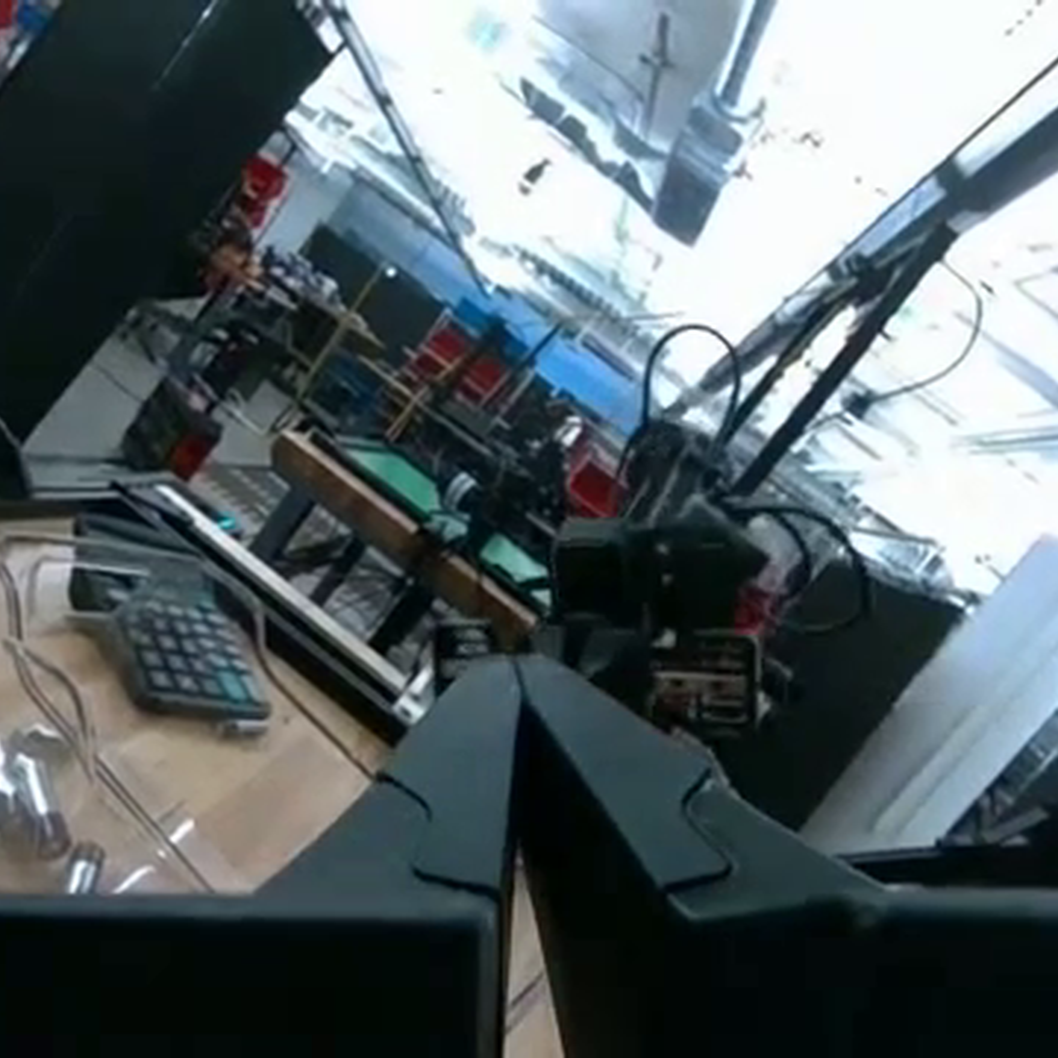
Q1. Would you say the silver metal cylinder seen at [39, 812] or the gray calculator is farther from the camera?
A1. the gray calculator

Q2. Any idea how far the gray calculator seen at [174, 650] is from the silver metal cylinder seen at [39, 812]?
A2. 18.9 cm

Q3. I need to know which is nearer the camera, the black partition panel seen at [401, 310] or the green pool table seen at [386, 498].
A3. the green pool table

